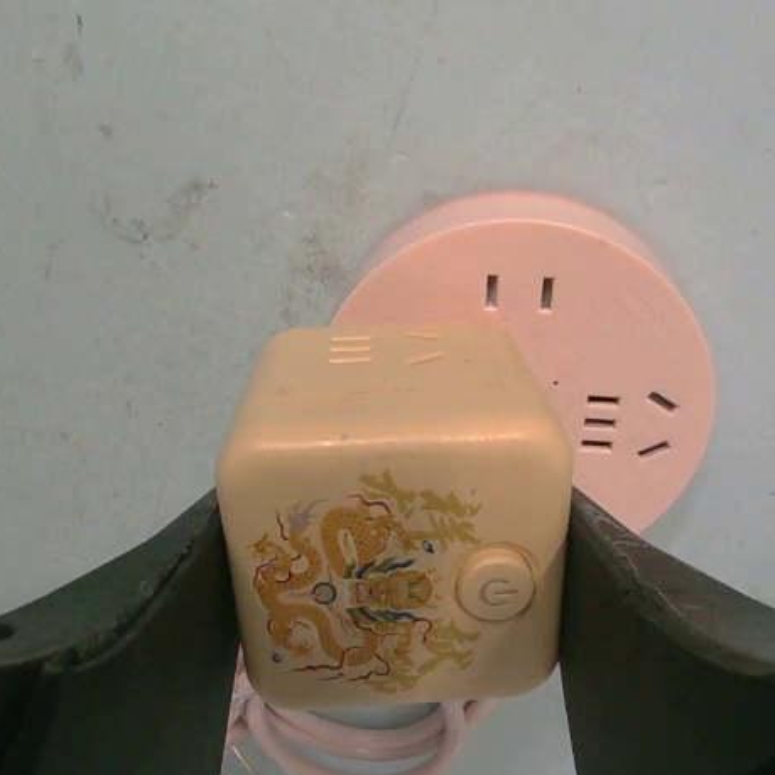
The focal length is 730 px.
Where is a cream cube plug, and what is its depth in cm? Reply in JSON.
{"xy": [397, 456], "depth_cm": 10.8}
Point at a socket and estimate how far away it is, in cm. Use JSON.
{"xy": [522, 260], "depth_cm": 16.9}
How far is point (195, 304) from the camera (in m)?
0.21
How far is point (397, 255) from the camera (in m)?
0.17
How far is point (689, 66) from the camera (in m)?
0.17
